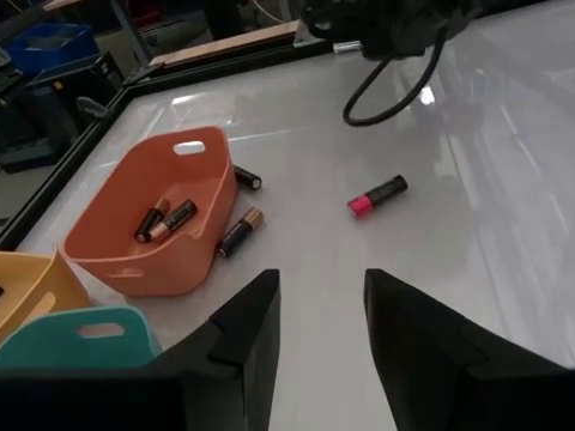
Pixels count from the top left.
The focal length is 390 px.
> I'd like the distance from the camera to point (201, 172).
Around 38.5 cm.
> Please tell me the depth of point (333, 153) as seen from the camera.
38.2 cm or so.
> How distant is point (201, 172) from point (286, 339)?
Looks like 20.1 cm.
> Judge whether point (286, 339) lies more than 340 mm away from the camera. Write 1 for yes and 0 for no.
0
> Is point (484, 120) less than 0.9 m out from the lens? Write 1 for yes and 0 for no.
1
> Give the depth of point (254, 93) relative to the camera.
Estimated at 52.7 cm.
